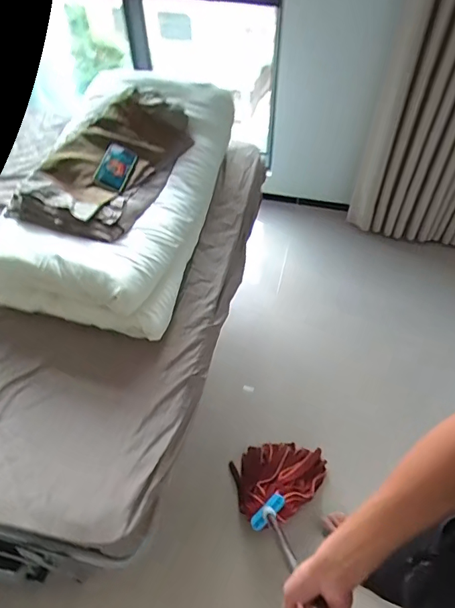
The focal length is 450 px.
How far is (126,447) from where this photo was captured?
3.140 feet

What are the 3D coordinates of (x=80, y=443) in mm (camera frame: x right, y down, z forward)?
(-314, 297, 951)

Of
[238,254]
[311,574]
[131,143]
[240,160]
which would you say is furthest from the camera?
[240,160]

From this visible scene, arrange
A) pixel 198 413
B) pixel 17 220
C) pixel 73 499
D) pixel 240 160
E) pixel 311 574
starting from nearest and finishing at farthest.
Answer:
pixel 311 574 < pixel 73 499 < pixel 17 220 < pixel 240 160 < pixel 198 413

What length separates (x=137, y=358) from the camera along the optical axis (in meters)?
1.087

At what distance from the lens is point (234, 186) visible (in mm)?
1567

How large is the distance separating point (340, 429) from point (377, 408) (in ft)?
0.588

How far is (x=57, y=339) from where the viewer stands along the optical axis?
108.4cm

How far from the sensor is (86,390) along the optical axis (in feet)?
3.297

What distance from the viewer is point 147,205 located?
1235 millimetres

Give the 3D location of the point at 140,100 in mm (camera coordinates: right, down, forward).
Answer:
(-250, -583, 1307)

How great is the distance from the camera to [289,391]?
1.909 m

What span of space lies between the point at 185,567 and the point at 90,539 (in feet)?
2.907

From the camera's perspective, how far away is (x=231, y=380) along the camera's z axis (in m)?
1.882

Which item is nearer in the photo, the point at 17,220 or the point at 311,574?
the point at 311,574

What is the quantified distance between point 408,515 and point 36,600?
1.464 m

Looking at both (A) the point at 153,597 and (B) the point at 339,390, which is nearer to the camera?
(A) the point at 153,597

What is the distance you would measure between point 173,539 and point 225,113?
149.1 centimetres

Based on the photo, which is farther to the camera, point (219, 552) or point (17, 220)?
point (219, 552)

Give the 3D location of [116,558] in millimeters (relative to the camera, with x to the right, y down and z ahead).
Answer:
(-230, 529, 927)

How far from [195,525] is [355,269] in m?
1.180

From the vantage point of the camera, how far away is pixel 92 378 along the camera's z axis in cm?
106.6

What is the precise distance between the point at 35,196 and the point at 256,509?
101.5cm
